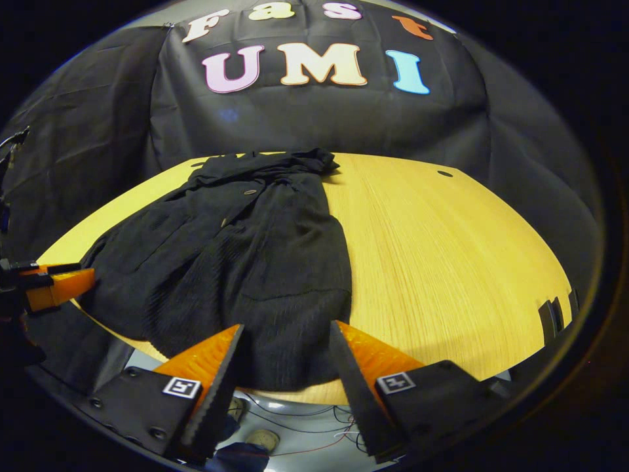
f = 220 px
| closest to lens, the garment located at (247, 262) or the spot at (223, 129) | garment located at (247, 262) |
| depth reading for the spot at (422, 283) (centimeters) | 19 |
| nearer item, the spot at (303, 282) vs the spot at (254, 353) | spot at (254, 353) |
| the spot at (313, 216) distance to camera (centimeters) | 27 |
